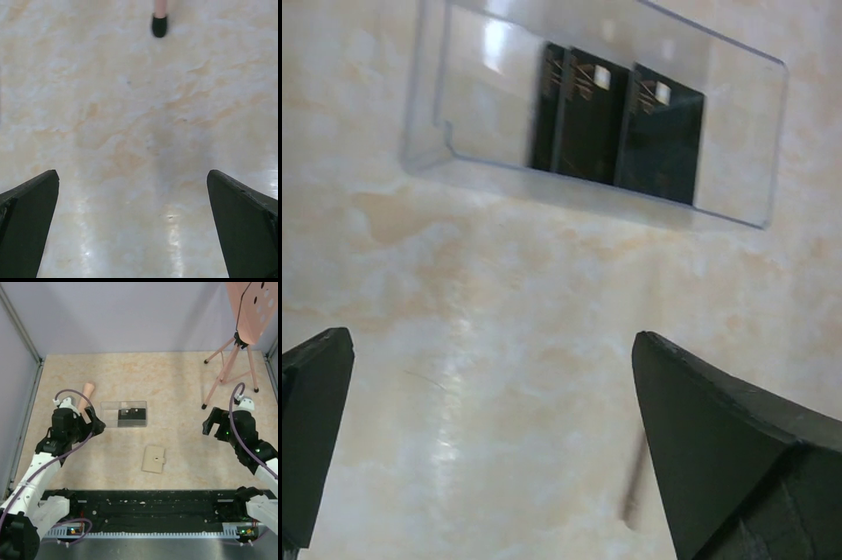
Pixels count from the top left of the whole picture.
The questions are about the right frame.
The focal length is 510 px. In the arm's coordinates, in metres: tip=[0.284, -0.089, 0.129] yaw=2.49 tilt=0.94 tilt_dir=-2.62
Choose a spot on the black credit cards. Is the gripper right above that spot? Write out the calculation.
Black credit cards: pixel (622, 121)
Where the gripper would land: (379, 311)
Offset right in the picture ≈ 0.139 m
Offset up in the picture ≈ 0.108 m
Picture right, in the arm's axes = (cos(yaw), sin(yaw)) = (cos(2.49), sin(2.49)) = (-0.795, 0.606)
Picture up, in the arm's axes = (-sin(yaw), cos(yaw)) = (-0.606, -0.795)
Move = offset right * picture right + offset up * picture up = 0.139 * (-0.795, 0.606) + 0.108 * (-0.606, -0.795) = (-0.176, -0.002) m
Goal = tip + move = (0.284, -0.089) + (-0.176, -0.002) = (0.108, -0.091) m
Distance to move = sqrt((-0.176)^2 + (-0.002)^2) = 0.176 m
Lined up (within 0.02 m)? 0.176 >= 0.02, so no
